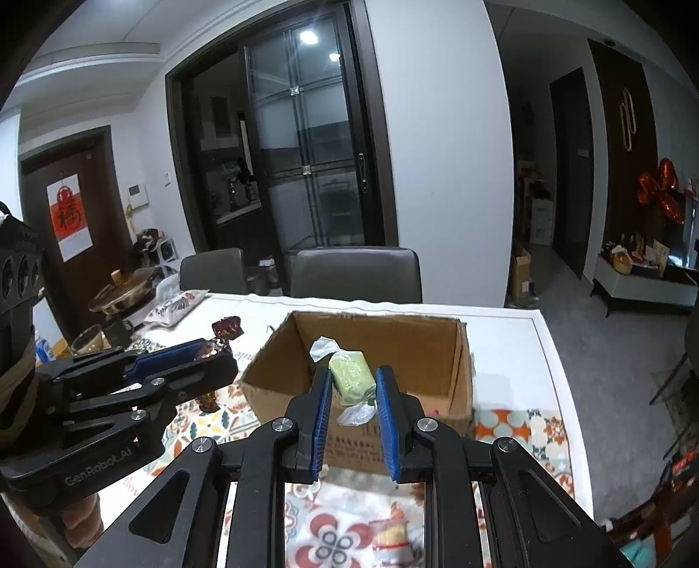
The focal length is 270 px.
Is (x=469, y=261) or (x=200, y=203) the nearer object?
(x=469, y=261)

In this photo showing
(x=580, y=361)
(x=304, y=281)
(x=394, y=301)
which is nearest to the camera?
(x=394, y=301)

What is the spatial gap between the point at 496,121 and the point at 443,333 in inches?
45.68

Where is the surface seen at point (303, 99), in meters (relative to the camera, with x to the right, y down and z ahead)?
(-0.283, -1.136, 1.188)

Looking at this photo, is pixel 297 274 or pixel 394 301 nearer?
pixel 394 301

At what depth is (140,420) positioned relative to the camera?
64mm

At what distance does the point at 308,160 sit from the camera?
138.6cm

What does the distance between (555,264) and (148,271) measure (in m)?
3.303

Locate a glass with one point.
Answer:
[117,297]

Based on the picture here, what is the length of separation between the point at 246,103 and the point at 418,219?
129.9 cm

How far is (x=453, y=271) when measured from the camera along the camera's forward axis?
1.349 m

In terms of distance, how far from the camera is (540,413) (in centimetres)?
31.2

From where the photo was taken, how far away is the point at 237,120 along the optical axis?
2.388 meters

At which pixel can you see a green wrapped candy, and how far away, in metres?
[351,378], 0.116 metres

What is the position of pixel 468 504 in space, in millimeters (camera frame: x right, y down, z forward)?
(27, 47, 45)

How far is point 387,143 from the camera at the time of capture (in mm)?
1119

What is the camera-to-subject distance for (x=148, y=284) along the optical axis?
0.761 metres

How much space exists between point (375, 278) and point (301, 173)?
3.507 feet

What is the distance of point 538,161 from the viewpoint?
255.3 centimetres
